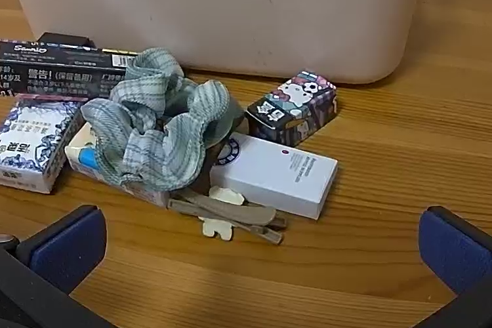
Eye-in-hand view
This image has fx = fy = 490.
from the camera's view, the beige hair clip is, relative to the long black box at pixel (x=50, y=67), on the right.
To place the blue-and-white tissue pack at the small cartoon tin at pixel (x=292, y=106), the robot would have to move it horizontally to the right in the image.
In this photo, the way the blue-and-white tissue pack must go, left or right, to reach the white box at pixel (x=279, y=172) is right.
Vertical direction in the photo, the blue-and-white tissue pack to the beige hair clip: down.
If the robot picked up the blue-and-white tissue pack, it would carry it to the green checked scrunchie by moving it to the right in the frame.
